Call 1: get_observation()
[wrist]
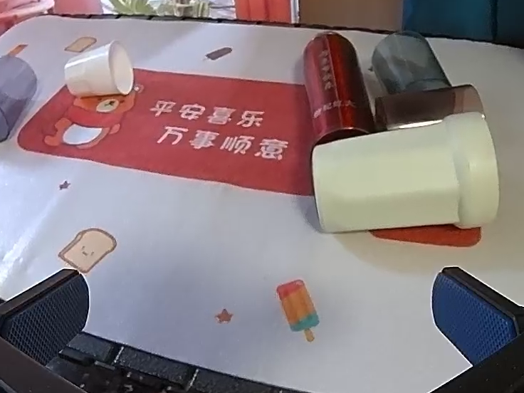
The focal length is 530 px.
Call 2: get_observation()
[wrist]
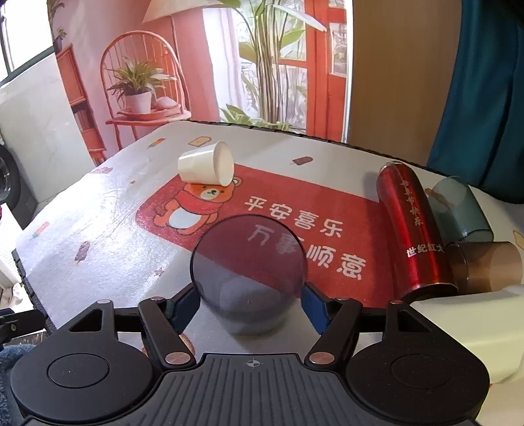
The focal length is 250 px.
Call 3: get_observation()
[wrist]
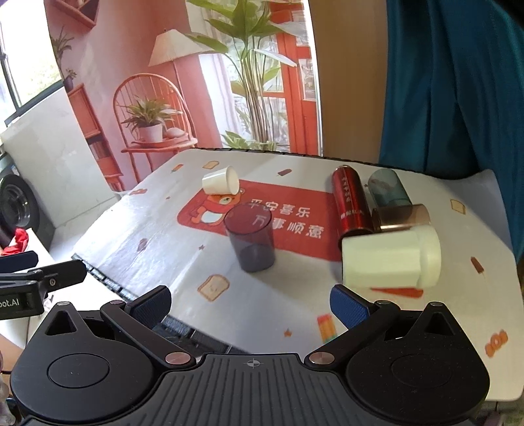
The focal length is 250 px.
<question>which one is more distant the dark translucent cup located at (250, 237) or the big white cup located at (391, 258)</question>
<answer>dark translucent cup</answer>
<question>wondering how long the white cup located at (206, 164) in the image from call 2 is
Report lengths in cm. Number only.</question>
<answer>8.6</answer>
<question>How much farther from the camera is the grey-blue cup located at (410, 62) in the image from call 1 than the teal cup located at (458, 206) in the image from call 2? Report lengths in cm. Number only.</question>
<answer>30.3</answer>
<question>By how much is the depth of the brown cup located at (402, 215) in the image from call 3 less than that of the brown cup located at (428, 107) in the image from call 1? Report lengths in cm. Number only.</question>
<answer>12.1</answer>
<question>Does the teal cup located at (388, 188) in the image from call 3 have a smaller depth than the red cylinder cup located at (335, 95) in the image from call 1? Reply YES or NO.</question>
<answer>YES</answer>
